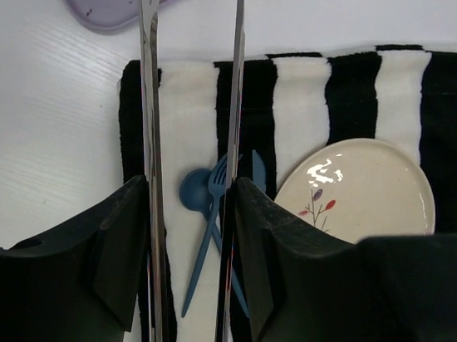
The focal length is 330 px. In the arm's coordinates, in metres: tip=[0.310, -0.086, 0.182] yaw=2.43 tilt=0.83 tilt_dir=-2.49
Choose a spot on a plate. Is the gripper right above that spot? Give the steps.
Plate: at (358, 188)
Spot straight below the gripper: (161, 152)
Offset right in the image ≈ 0.212 m
Offset up in the image ≈ -0.044 m
Image right, in the arm's axes = (cos(yaw), sin(yaw)) = (cos(2.43), sin(2.43)) = (-0.757, 0.653)
Image up, in the arm's axes = (-sin(yaw), cos(yaw)) = (-0.653, -0.757)
Move = offset right · image right + offset up · image up = 0.212 · (-0.757, 0.653) + (-0.044) · (-0.653, -0.757) = (-0.132, 0.172) m
New position = tip + move = (0.310, -0.086) + (-0.132, 0.172) = (0.178, 0.086) m
Length of the move = √((-0.132)² + 0.172²) = 0.217 m
Lined up (within 0.02 m)? 0.217 ≥ 0.02, so no
